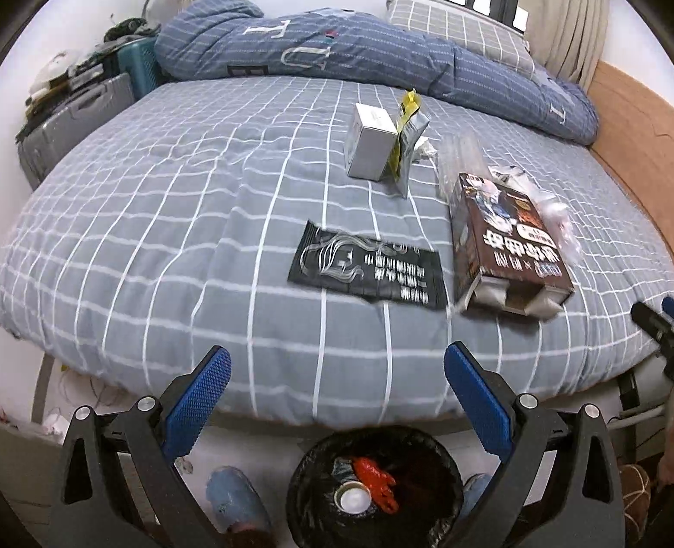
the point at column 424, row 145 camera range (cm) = 32.6
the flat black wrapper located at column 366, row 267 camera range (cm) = 19.9
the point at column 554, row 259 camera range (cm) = 16.4
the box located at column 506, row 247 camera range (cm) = 17.1
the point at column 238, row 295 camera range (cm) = 17.9
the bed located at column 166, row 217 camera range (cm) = 22.6
